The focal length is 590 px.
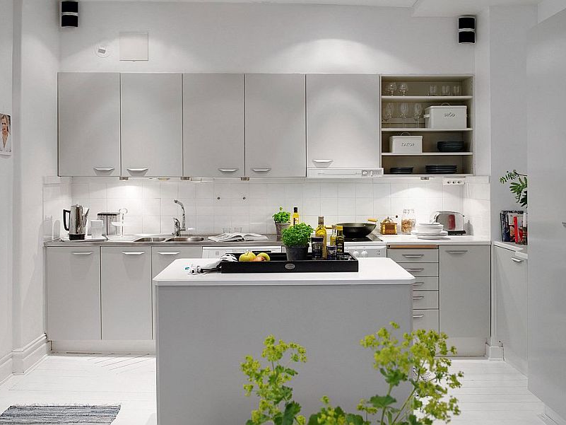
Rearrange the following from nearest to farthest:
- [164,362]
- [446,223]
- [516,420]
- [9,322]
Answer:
1. [164,362]
2. [516,420]
3. [9,322]
4. [446,223]

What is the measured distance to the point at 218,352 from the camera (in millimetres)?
2789

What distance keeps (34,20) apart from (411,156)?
132 inches

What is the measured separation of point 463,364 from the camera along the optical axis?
182 inches

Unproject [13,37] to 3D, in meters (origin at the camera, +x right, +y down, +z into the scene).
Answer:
(-2.00, -1.30, 4.42)

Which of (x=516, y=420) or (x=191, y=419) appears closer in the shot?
(x=191, y=419)

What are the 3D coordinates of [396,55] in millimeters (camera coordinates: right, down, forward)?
(982, -1354, 5073)

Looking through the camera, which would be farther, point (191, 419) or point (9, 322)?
point (9, 322)

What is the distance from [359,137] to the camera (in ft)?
16.5

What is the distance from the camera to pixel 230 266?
2.97 metres

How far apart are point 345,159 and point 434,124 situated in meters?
0.83

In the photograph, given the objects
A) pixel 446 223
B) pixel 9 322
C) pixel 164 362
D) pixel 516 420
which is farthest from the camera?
pixel 446 223

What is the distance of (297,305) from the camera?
9.15 ft

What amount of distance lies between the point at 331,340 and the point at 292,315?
0.71 ft

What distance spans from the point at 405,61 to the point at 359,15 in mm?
562

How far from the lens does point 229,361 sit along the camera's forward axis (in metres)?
2.79

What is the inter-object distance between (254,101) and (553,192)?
2676mm

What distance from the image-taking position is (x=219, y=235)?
532 cm

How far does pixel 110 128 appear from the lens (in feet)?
16.5

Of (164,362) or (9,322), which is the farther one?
(9,322)

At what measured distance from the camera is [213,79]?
16.5ft

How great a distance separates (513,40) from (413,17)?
86 cm

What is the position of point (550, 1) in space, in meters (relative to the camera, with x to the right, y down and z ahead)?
(2.06, -1.62, 4.50)
